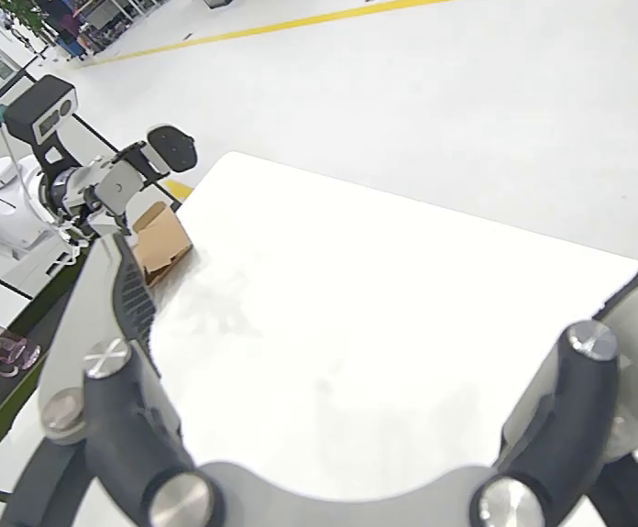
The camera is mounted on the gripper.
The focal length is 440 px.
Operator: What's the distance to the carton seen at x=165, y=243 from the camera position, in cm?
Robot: 68.8 centimeters
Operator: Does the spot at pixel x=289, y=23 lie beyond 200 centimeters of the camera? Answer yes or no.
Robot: Yes
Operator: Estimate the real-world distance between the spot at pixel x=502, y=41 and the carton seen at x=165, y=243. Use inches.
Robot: 58.3 inches
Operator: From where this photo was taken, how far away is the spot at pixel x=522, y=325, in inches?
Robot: 14.1 inches
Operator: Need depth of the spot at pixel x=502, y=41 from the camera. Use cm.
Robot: 150.3 centimeters
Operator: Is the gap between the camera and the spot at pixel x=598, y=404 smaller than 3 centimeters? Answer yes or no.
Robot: No
